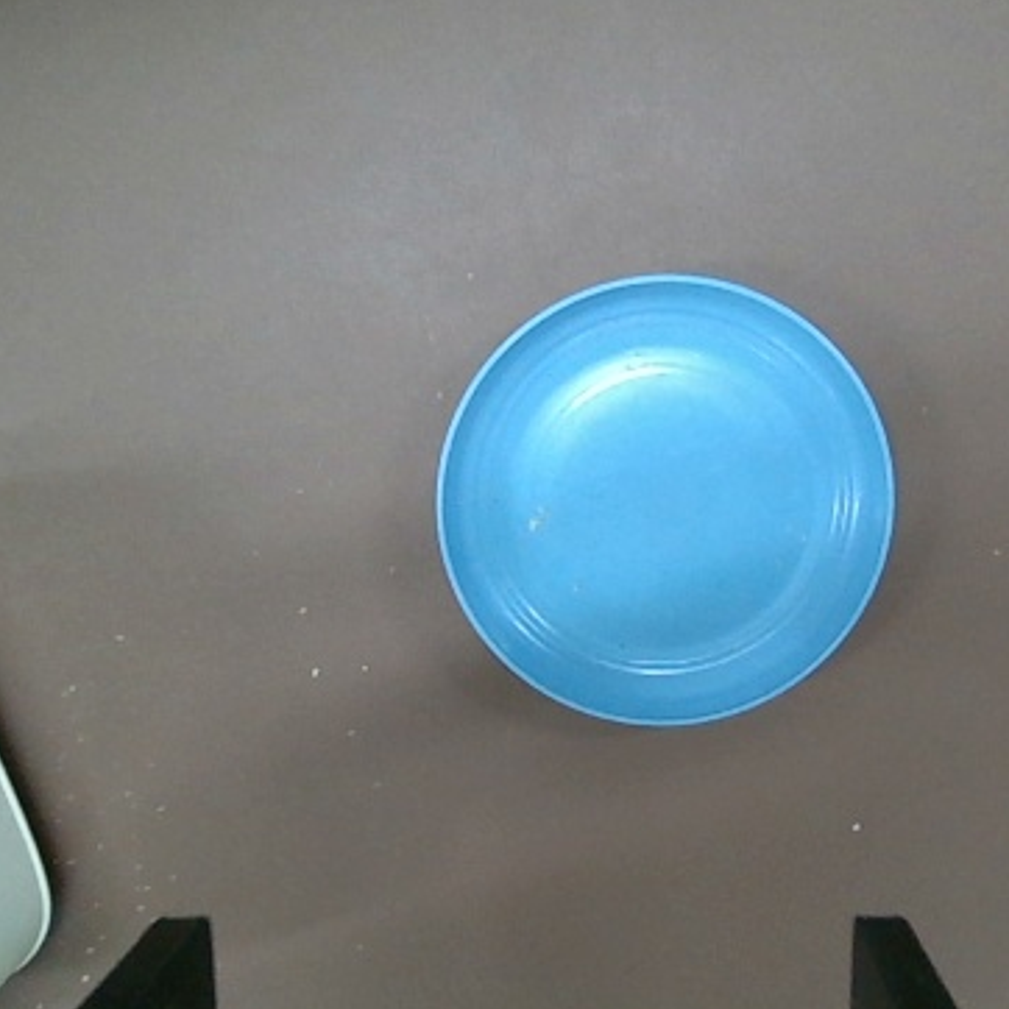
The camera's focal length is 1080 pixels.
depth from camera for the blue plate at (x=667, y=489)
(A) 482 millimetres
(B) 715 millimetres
A
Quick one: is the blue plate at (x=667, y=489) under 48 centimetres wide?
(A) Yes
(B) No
A
